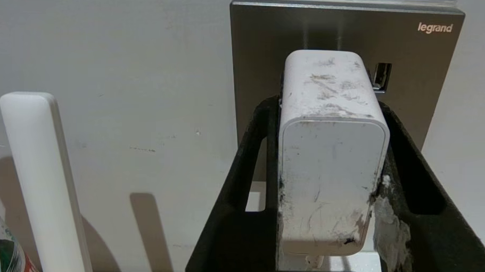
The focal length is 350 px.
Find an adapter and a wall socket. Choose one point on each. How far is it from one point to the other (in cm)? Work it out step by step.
Adapter: pixel (332, 151), depth: about 9.9 cm
Wall socket: pixel (420, 56), depth: about 13.6 cm
Gap in the image plane: about 5.2 cm
Depth gap = 13.6 - 9.9 = 3.7 cm
Distance = sqrt(gap in the image plane^2 + depth gap^2) = sqrt(5.2^2 + 3.7^2) = 6.4 cm
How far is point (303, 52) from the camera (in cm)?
12.5
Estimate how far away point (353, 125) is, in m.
0.095
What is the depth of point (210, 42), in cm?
14.3
